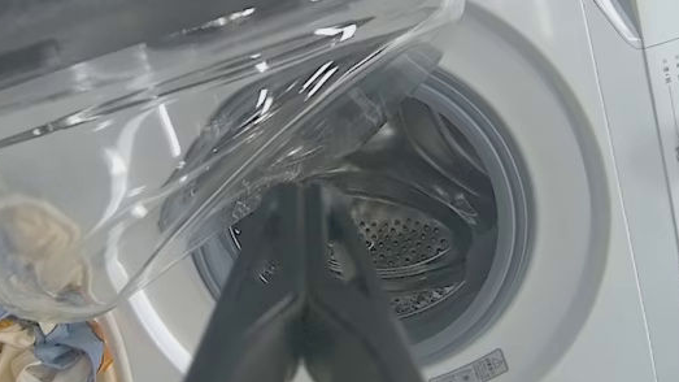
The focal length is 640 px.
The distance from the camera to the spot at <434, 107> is 21.8 in.
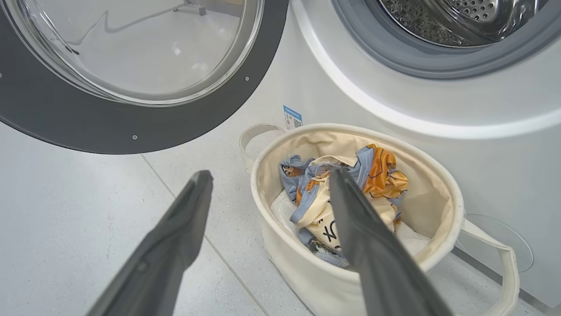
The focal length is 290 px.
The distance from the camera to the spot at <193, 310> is 21.5 in.
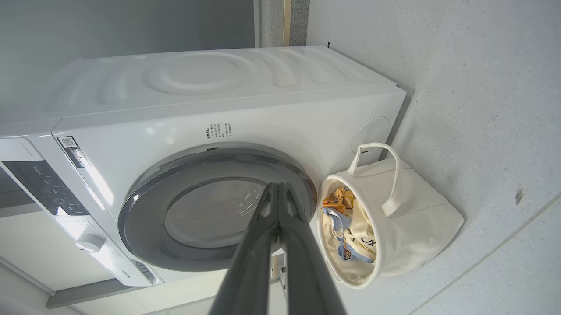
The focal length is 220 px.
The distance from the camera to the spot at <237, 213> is 25.3 in.
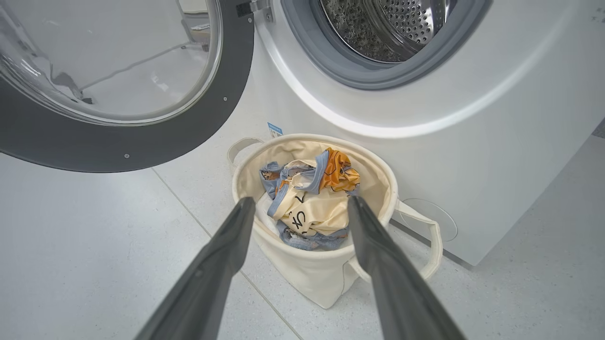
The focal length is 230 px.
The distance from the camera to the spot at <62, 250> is 27.0 in.
